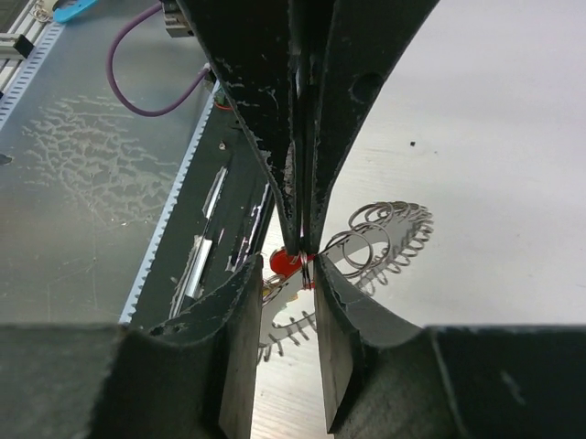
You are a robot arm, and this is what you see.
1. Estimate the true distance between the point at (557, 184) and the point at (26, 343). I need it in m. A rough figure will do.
0.47 meters.
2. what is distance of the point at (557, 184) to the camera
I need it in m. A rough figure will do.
0.39 meters.
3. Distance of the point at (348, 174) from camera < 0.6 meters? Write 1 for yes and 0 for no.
1
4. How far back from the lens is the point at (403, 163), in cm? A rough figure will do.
43 centimeters.
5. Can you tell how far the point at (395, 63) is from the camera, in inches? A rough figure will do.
3 inches.
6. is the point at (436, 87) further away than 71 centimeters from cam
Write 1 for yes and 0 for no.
0
